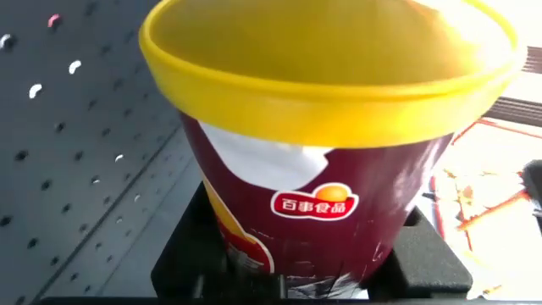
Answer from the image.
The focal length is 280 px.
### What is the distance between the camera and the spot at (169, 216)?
9.6 in

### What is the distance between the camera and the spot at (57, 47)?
4.5 in

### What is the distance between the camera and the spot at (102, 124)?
5.9 in

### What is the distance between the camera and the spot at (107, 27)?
5.4 in

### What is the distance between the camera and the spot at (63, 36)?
4.6 in

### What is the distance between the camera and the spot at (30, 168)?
4.7 in

